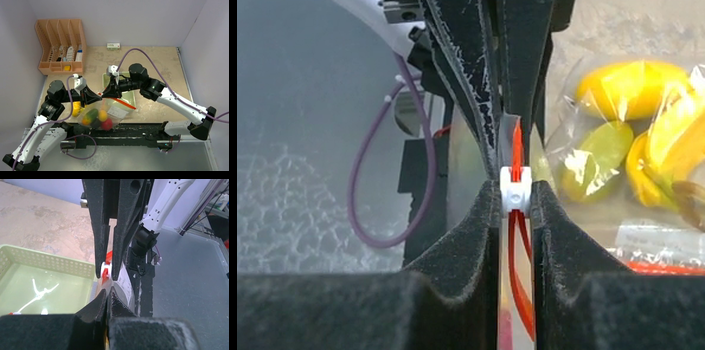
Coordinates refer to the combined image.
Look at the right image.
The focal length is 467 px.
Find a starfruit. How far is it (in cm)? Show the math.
Location: (594, 160)
Edge pixels: (567, 195), (630, 128)
Apparent span = √((630 − 567)² + (195 − 128)²) = 92 px
Real span ≈ 8.9 cm
Depth = focal length × real span / apparent span = 467 × 8.9 / 92 = 45.2 cm
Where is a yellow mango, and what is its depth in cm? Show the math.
Location: (632, 86)
Edge pixels: (631, 60), (631, 120)
Apparent span = 120 − 60 = 60 px
Real span ≈ 5.6 cm
Depth = focal length × real span / apparent span = 467 × 5.6 / 60 = 43.6 cm
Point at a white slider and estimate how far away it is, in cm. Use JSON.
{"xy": [513, 187], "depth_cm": 13.3}
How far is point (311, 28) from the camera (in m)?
0.662
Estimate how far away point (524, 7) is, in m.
0.139
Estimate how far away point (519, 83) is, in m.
0.150
